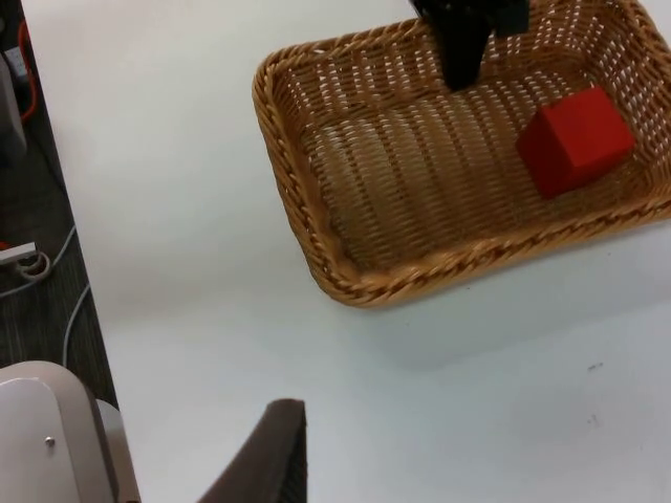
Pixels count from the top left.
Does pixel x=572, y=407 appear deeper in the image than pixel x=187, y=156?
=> no
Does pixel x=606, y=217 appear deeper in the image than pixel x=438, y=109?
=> no
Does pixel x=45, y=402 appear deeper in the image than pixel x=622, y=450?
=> yes
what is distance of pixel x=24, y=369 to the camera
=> ~682 millimeters
